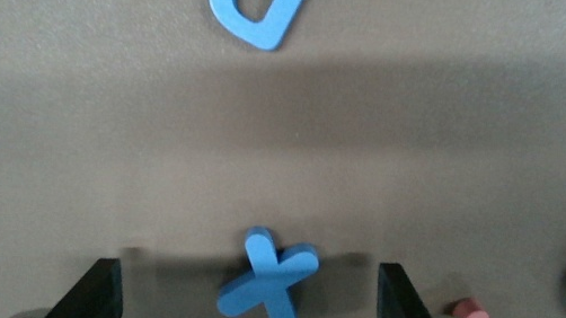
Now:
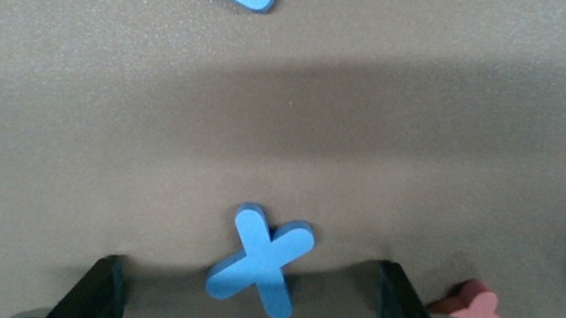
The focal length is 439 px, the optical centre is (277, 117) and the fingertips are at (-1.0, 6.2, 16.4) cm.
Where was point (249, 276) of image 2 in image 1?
[257, 295]
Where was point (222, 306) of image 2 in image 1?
out of view
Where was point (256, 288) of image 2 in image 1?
[264, 306]
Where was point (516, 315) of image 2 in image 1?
out of view
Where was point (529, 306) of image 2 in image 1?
out of view
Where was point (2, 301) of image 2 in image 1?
[15, 295]
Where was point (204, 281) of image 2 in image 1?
[215, 298]
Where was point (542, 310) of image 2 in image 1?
out of view
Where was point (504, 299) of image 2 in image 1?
[495, 317]
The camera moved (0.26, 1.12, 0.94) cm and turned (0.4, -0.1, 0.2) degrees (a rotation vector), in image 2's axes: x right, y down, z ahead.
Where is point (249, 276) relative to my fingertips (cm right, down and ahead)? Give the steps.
Match in image 1: (257, 295)
Lens distortion: small
Without the rotation = (257, 295) rotated by (-0.4, 0.1, -0.2) degrees = (258, 299)
Parallax in y = 299 - 276 = 23 px
Pixels from centre = 299 - 117 = 182 px
Depth = (focal length × move down - pixels from centre × move ahead) / parallax = (439 × 1.12 - 182 × 0.94) / 23 = (491.68 - 171.08) / 23 = 320.6 / 23 = 13.9 cm
Right of the camera = (x - centre x) × depth / focal length = (249 - 277) × 13.9 / 439 = -0.9 cm
Down from the camera = (y - centre y) × depth / focal length = (276 - 117) × 13.9 / 439 = 5.0 cm
Offset = (right, down, depth) - fingertips = (-0.9, 5.0, 13.9) - (-1.0, 6.2, 16.4) = (0.1, -1.2, -2.5) cm
If I closed now, would that point be between the fingertips? maybe
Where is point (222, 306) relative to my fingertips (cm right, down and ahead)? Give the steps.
Match in image 1: out of view, so can't triangulate
Depth by eye ≈ 14.6 cm
Right of the camera = (x - centre x) × depth / focal length = (222 - 277) × 14.6 / 439 = -1.8 cm
Down from the camera = (y - centre y) × depth / focal length = (306 - 117) × 14.6 / 439 = 6.3 cm
Offset = (right, down, depth) - fingertips = (-1.8, 6.3, 14.6) - (-1.0, 6.2, 16.4) = (-0.8, 0.1, -1.8) cm
If I closed now, would that point be between the fingertips? yes
